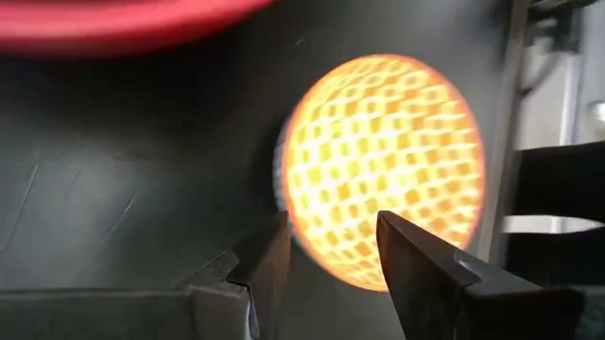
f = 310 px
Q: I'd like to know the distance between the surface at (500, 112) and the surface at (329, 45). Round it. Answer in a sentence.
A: It's about 7 inches.
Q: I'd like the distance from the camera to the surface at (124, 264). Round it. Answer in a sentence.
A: I'd say 7 inches.
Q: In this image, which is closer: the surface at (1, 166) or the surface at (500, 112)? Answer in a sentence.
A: That would be the surface at (1, 166).
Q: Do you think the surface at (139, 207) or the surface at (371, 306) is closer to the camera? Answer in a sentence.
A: It's the surface at (139, 207).
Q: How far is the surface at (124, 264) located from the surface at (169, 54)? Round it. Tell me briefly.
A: Estimated: 5 inches.
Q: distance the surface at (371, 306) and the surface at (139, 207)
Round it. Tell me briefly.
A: Around 7 inches.
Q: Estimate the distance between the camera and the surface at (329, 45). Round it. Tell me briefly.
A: 8 inches.
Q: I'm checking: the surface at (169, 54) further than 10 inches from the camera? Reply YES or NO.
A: NO.
